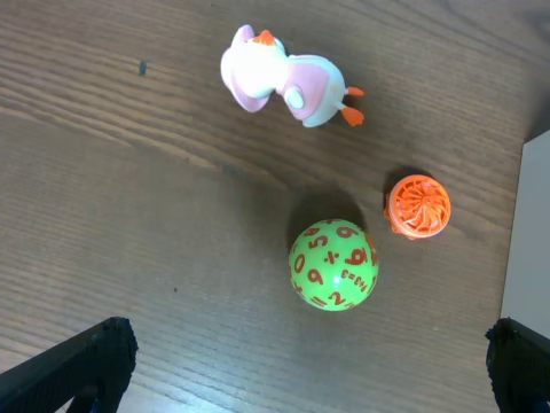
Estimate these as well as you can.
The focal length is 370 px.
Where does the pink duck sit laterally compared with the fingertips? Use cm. left 2.1 cm
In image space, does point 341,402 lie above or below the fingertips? below
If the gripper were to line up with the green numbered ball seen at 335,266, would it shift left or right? right
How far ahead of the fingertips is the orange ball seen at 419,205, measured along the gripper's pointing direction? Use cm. 20.0 cm
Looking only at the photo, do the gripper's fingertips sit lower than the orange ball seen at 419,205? yes
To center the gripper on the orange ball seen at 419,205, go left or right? right
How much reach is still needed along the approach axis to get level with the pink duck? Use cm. 23.9 cm
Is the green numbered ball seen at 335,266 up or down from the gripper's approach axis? down
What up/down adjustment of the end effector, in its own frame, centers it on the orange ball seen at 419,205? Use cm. down 5.9 cm
